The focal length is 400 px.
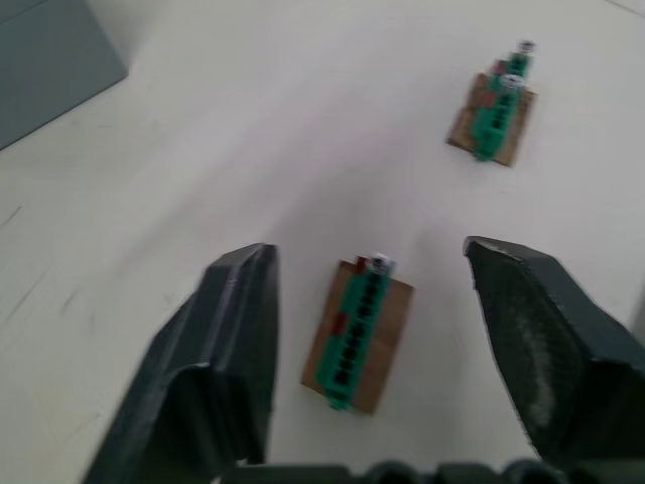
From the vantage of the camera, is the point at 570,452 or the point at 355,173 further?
the point at 355,173

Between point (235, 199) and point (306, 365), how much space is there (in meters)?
0.065

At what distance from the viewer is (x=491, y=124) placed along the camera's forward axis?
15.1 cm

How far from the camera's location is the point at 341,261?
134mm

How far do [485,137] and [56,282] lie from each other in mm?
163

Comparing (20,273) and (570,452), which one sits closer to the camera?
(570,452)

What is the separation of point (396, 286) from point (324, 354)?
3.0 cm

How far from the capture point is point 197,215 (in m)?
0.144

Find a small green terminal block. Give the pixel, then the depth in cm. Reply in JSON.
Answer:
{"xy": [357, 333], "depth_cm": 11.8}

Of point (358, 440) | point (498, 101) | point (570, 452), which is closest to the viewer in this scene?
point (570, 452)

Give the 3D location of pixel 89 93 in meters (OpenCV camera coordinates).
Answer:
(-0.098, -0.061, 0.165)

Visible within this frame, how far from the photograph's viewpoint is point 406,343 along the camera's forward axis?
12.1 cm

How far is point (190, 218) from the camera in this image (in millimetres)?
144

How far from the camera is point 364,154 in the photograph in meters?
0.155

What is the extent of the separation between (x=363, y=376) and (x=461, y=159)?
9.1 centimetres

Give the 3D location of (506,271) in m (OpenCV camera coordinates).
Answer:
(0.037, 0.007, 0.080)

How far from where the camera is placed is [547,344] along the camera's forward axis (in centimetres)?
6.5

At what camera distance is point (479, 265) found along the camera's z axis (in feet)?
0.326
